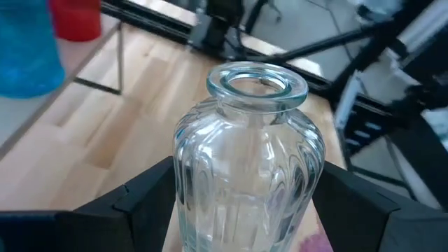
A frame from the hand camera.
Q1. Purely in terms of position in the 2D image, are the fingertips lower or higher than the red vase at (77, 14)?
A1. lower

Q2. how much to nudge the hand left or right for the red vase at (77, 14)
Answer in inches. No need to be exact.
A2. left 7 inches

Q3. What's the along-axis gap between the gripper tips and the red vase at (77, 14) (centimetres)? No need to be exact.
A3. roughly 17 centimetres

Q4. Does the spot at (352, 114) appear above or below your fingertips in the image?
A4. above

